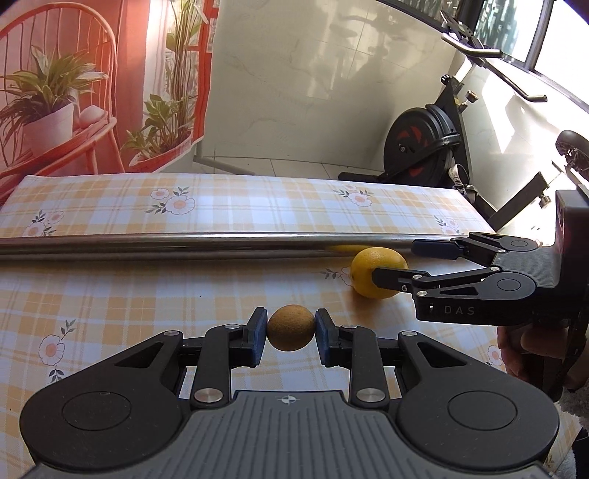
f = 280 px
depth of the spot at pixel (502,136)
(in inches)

Roughly 35.5 in from the viewpoint.

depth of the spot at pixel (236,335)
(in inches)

Roughly 4.1 in from the viewpoint.

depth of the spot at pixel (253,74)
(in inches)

Roughly 41.7 in from the viewpoint.

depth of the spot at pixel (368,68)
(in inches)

Roughly 44.8 in from the viewpoint.

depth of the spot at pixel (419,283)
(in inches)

Roughly 7.4 in from the viewpoint.

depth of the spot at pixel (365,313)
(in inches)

Roughly 10.7 in from the viewpoint.

